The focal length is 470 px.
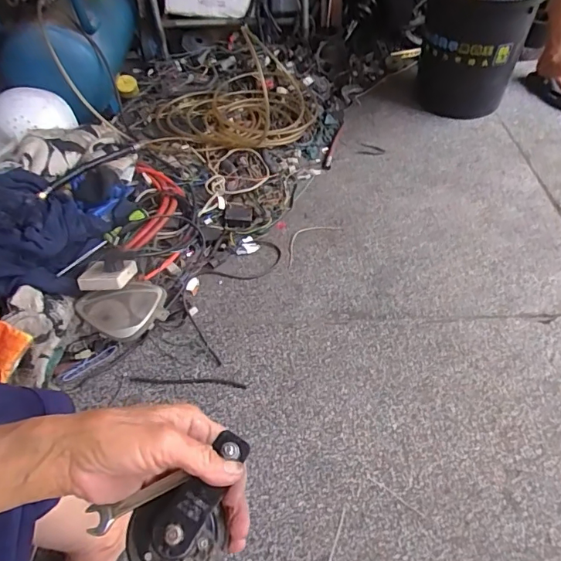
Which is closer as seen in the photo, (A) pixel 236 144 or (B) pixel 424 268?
(B) pixel 424 268

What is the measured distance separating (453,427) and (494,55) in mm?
1038

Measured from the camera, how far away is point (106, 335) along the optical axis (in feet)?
3.038

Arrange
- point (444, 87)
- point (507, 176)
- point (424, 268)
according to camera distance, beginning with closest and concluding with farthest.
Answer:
point (424, 268) < point (507, 176) < point (444, 87)

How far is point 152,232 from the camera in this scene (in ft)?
3.366

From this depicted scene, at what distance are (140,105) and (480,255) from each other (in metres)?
1.133

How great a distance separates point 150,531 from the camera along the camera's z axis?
31.6cm

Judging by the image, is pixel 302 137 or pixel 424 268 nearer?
pixel 424 268

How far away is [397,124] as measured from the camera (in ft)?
4.649

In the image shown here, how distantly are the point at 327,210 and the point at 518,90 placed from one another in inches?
35.05

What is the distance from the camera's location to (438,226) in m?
1.139

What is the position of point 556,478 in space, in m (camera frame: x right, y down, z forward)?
(0.449, 0.322, 0.755)

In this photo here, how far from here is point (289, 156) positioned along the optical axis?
4.259 ft

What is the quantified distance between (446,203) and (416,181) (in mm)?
112

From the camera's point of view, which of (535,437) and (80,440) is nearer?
(80,440)

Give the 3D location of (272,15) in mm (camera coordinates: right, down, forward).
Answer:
(-27, -887, 1562)

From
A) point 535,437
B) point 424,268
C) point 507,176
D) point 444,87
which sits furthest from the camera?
point 444,87

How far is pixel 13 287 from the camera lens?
920mm

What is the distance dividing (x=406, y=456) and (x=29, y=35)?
1.409m

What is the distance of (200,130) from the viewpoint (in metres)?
1.369

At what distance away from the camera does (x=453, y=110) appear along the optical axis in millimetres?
1445

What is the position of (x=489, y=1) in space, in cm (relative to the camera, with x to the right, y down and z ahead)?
(56.2, -75.1, 125.4)

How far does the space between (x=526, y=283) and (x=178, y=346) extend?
759 millimetres
